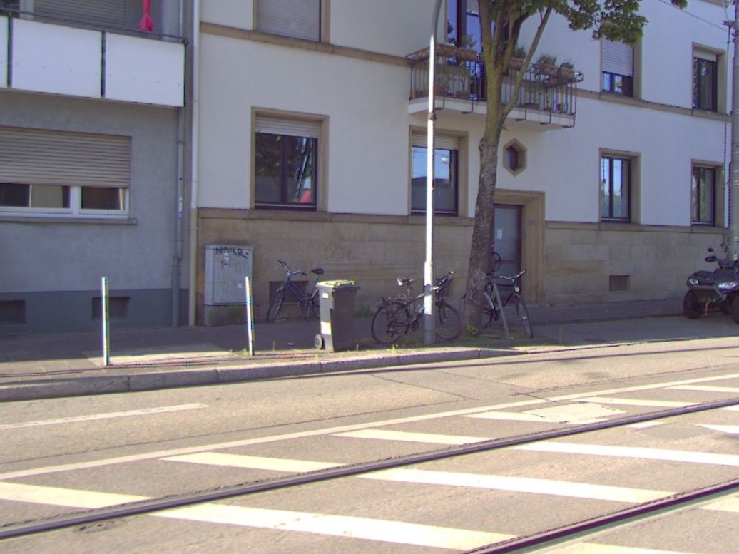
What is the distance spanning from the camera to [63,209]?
35.4 ft

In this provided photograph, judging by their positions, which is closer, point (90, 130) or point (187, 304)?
point (90, 130)

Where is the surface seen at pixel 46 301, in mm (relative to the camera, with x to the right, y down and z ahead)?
(-4989, 364, 10618)

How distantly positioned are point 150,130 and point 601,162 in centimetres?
1205

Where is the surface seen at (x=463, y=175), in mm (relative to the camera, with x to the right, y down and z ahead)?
(1986, -2113, 15070)

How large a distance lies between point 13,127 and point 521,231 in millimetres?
10918

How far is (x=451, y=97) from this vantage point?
44.9ft

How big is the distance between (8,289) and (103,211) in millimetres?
1822

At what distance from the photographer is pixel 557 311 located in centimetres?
1444

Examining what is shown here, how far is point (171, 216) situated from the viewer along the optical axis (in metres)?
11.6

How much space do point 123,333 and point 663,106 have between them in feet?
49.9

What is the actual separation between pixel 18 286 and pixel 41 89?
9.50 feet

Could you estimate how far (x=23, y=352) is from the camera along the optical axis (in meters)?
8.48

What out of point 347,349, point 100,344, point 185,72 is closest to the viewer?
point 100,344

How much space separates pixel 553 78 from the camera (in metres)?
15.9

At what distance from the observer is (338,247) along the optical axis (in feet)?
44.1

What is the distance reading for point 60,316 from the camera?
35.2 ft

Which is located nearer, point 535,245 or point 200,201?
point 200,201

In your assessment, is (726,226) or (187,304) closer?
(187,304)

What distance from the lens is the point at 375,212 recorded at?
13.9 meters

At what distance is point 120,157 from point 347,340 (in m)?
4.84

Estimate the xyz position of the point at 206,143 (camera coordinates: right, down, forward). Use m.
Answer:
(-2.82, -2.20, 11.87)

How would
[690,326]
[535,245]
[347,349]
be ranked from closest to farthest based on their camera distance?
1. [347,349]
2. [690,326]
3. [535,245]
